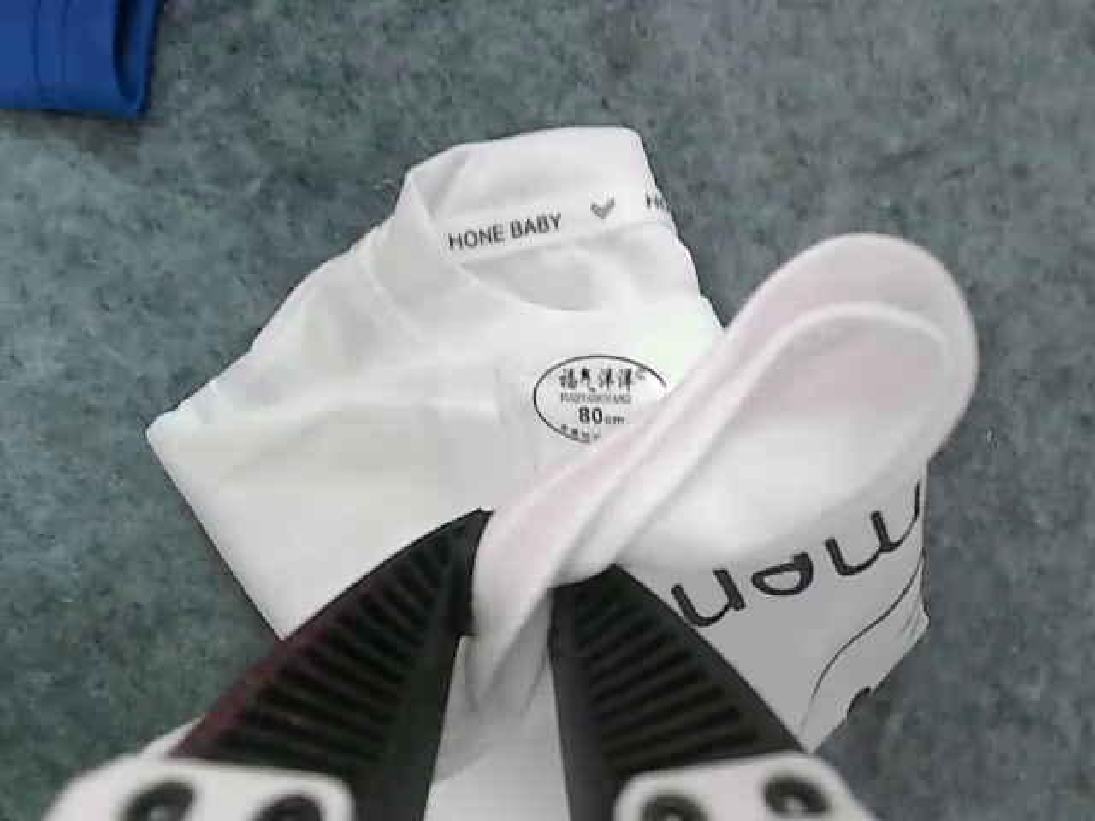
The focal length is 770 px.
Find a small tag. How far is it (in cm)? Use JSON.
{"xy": [587, 397], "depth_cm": 17.6}
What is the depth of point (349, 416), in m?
0.17
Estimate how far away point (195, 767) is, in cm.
7.3
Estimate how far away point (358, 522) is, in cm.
17.1
